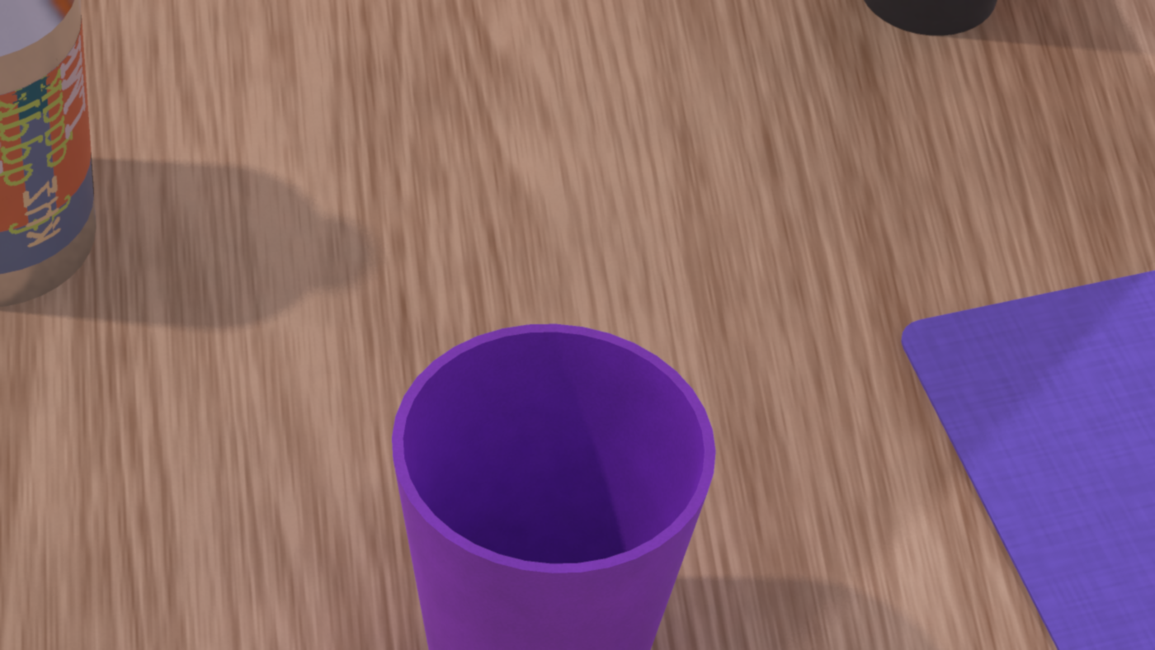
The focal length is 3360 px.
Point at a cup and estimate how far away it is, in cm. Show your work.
Position in the image: (549, 489)
Endpoints: (398, 487), (709, 487)
Size in the image = 709 - 398 = 311 px
Physical size ~ 8.2 cm
Distance from the camera = focal length * physical size / size in the image = 3360 * 8.2 / 311 = 88.6 cm
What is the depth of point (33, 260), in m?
1.034
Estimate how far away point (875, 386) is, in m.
1.042
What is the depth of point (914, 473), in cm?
101.9
